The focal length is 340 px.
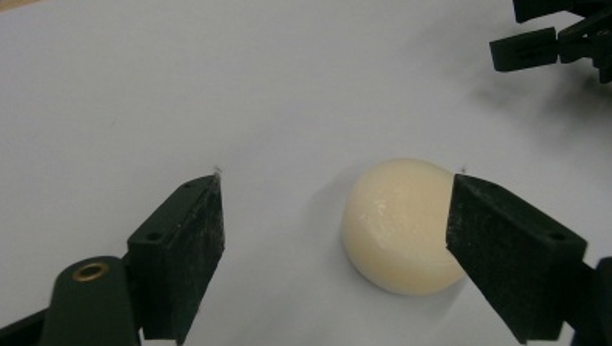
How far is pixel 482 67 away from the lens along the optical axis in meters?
0.289

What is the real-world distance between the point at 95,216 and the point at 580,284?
202 mm

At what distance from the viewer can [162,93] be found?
243mm

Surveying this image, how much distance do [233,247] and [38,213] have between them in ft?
0.360

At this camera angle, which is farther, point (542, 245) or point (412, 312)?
point (412, 312)

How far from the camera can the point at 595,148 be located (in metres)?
0.237

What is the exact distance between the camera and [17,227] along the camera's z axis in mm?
172

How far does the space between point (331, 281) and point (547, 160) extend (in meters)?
0.172

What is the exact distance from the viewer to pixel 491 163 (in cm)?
22.2

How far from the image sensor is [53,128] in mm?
216

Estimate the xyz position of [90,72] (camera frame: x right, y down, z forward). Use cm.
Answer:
(-16.5, -7.7, 25.3)

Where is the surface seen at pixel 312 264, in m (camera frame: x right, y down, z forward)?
(0.004, 0.047, 0.171)

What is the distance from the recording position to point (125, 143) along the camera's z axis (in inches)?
8.34

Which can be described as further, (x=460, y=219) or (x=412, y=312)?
(x=412, y=312)

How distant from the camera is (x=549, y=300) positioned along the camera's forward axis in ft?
0.223

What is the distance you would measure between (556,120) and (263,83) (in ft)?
0.726

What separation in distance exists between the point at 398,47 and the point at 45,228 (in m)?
0.290

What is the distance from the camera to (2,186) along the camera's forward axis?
0.186 meters

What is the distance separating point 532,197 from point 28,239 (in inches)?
11.19

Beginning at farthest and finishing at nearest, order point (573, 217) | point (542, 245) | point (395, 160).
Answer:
point (573, 217) > point (395, 160) > point (542, 245)

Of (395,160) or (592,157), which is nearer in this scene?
(395,160)

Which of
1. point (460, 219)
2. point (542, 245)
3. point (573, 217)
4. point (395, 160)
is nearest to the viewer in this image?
point (542, 245)

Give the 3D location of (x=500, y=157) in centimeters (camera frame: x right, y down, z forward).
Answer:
(13.0, -1.0, 22.5)
